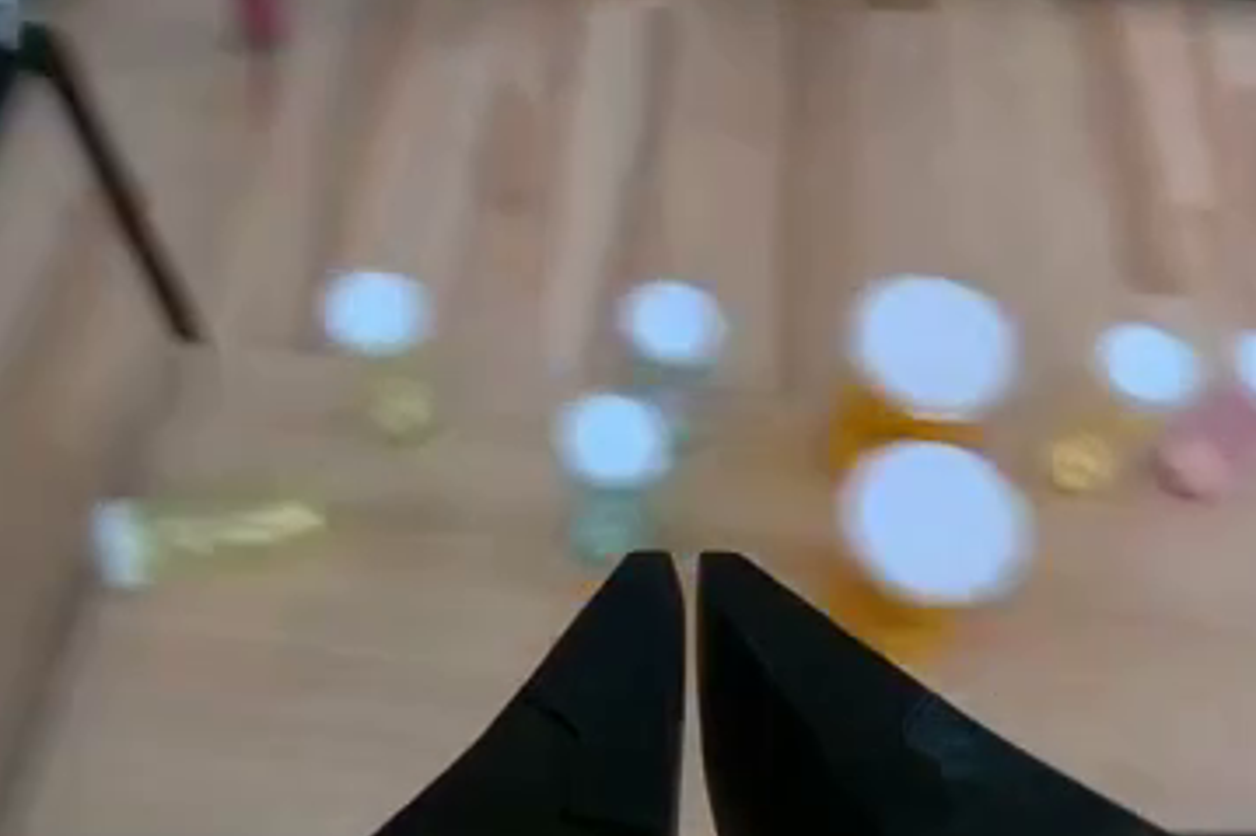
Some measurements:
Compared to the broad white cap at (935, 519), is the small bottle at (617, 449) more to the left or to the right in this photo? left
Quick one: the broad white cap at (935, 519) narrower than 73 mm? yes
